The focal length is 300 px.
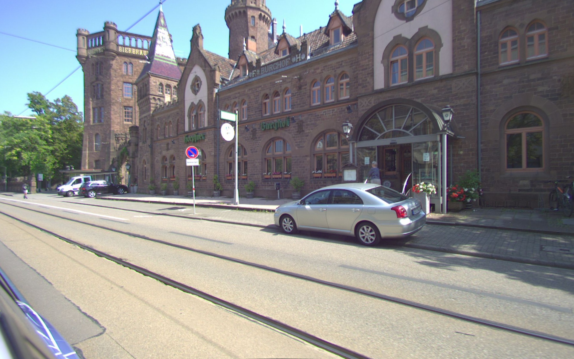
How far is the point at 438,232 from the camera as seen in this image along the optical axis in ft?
27.1

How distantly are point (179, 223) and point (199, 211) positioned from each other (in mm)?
4079

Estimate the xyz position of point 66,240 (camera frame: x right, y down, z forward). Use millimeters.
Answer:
(-5943, 1645, 8201)

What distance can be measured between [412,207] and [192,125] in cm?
2145

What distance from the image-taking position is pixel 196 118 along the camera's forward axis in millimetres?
24611

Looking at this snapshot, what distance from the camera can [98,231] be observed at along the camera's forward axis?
31.8ft

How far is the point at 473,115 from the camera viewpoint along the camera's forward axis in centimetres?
1178

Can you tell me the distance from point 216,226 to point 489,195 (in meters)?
10.6

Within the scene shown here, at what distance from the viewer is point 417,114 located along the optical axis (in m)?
13.2

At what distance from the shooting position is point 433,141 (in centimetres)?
1101

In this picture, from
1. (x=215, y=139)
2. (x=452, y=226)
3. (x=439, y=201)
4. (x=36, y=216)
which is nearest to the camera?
(x=452, y=226)

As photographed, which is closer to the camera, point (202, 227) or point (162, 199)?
point (202, 227)

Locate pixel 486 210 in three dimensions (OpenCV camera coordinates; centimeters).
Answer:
(722, 110, 1058)

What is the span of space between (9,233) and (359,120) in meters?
12.9

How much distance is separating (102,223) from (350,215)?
9.97m

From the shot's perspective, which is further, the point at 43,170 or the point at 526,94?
the point at 43,170

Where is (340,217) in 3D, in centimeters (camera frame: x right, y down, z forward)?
(153, 100, 786)

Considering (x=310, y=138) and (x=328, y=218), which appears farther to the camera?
(x=310, y=138)

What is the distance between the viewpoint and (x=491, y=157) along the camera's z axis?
38.4 feet

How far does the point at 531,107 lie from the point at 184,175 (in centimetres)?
2279

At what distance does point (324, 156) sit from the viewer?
16932 millimetres

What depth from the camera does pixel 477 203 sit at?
11621mm

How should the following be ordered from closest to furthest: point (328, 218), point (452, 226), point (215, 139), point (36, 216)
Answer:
point (328, 218), point (452, 226), point (36, 216), point (215, 139)
